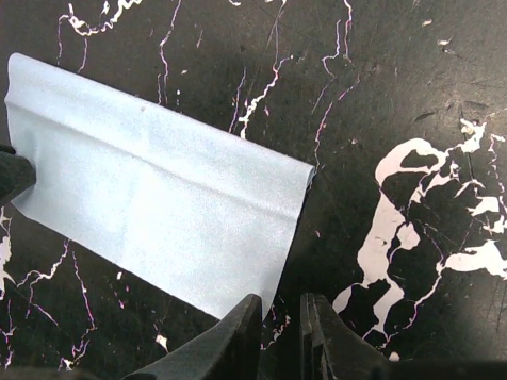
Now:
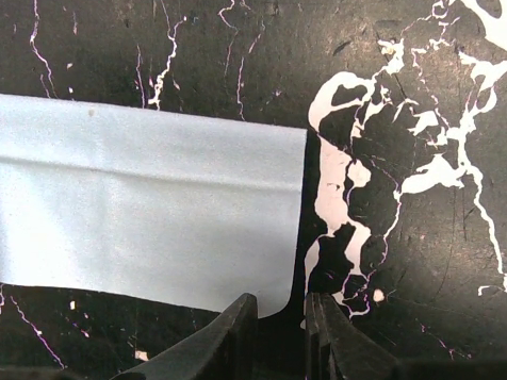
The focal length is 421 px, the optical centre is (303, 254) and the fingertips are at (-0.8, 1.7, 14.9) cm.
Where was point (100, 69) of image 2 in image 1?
[208, 81]
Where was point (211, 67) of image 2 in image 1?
[301, 103]
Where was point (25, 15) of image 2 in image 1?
[163, 23]
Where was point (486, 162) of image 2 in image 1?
out of view
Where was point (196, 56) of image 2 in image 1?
[291, 91]
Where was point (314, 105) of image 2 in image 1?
[384, 162]
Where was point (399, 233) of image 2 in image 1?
[431, 305]
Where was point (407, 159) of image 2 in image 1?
[459, 236]
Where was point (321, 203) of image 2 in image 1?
[364, 253]
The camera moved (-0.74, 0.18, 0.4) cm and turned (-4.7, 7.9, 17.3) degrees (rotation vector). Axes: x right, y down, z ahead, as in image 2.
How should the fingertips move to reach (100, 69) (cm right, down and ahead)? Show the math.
In image 1: (208, 81)
Lens distortion: small, but the parallax is too slight for a reliable depth
Estimated depth ≈ 13.5 cm
Right of the camera = (x - centre x) · depth / focal length = (100 - 303) · 13.5 / 421 = -6.5 cm
Down from the camera = (y - centre y) · depth / focal length = (69 - 254) · 13.5 / 421 = -5.9 cm
Offset = (right, down, depth) - fingertips = (-6.5, -5.9, 13.5) - (-0.8, 1.7, 14.9) = (-5.7, -7.6, -1.4) cm
If I closed now, would that point be between the fingertips? no
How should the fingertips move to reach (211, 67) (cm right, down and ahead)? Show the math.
In image 1: (301, 103)
Lens distortion: small
Corrected for the turn = (301, 103) rotated by (4.7, -7.9, -17.3) degrees = (190, 77)
Shift in x = 190 - 211 = -21 px
Pixels from centre = 190 - 303 = -113 px
Depth = (focal length · move right - pixels from centre · move ahead) / shift = (421 · (-0.74) - (-113) · 0.4) / (-21) = (-311.54 - (-45.2)) / (-21) = -266.34 / (-21) = 12.7 cm
Right of the camera = (x - centre x) · depth / focal length = (211 - 303) · 12.7 / 421 = -2.8 cm
Down from the camera = (y - centre y) · depth / focal length = (67 - 254) · 12.7 / 421 = -5.6 cm
Offset = (right, down, depth) - fingertips = (-2.8, -5.6, 12.7) - (-0.8, 1.7, 14.9) = (-2.0, -7.3, -2.2) cm
If I closed now, would that point be between the fingertips? no
